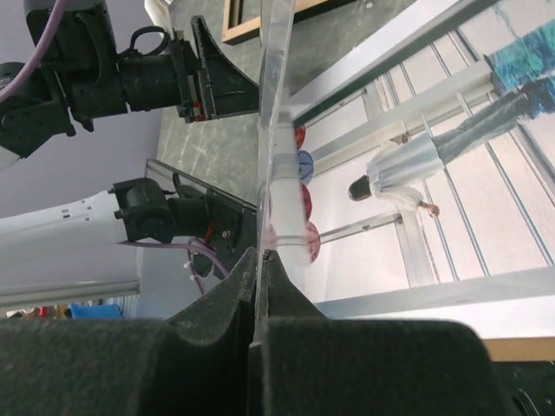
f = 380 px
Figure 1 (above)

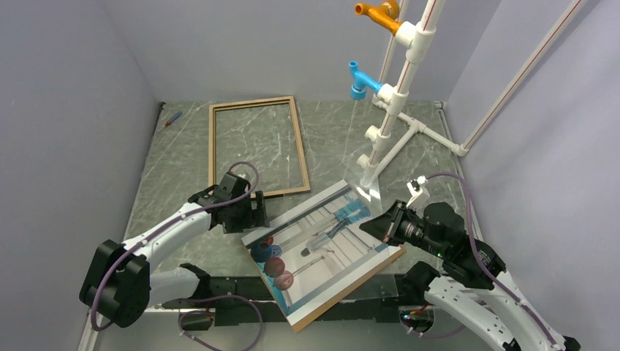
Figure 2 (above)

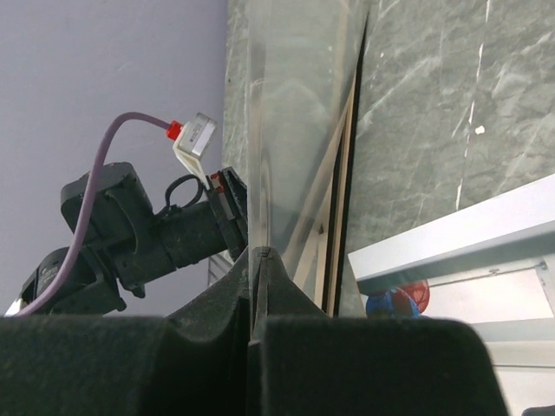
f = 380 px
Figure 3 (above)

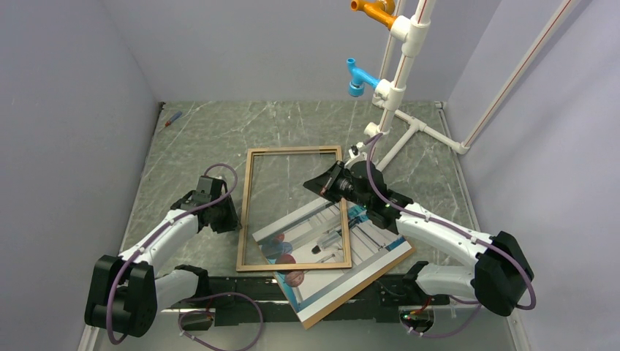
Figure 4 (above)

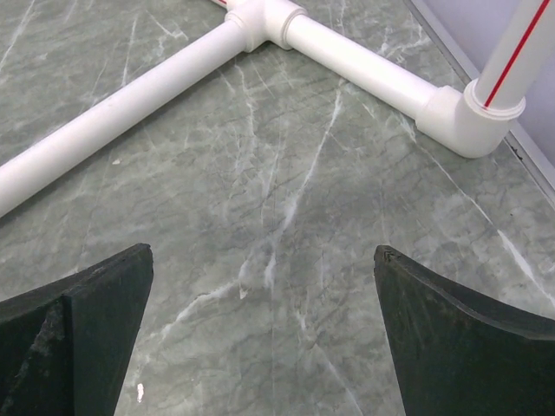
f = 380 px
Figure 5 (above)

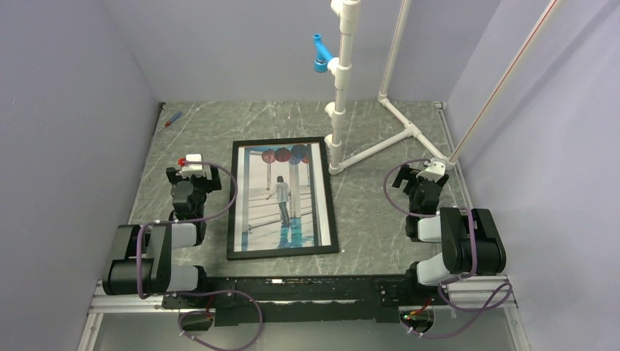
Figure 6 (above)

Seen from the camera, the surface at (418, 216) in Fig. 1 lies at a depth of 34 cm.
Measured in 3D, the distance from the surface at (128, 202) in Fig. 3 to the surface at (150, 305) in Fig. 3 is 48 cm.
